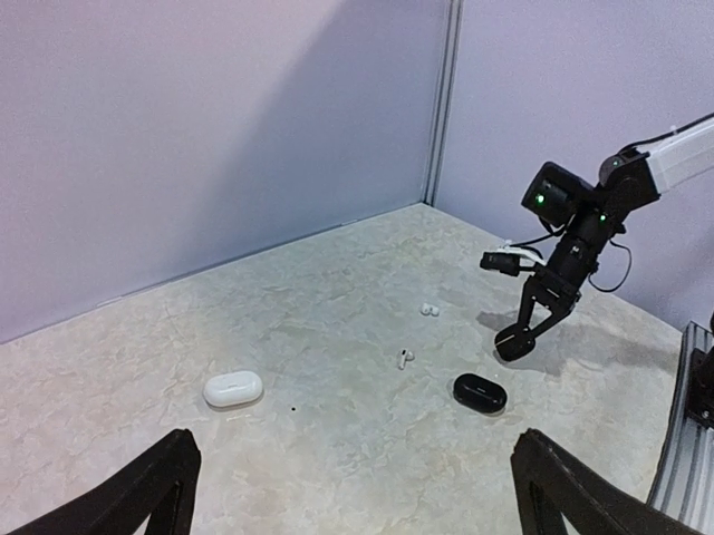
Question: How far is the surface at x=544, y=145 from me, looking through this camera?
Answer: Somewhere near 74 centimetres.

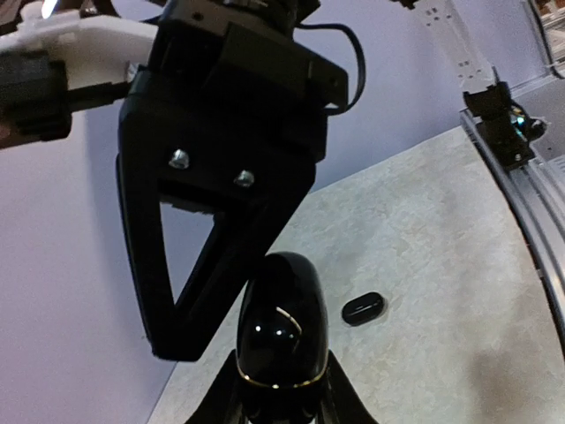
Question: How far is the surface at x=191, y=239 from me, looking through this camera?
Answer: Somewhere near 81 centimetres.

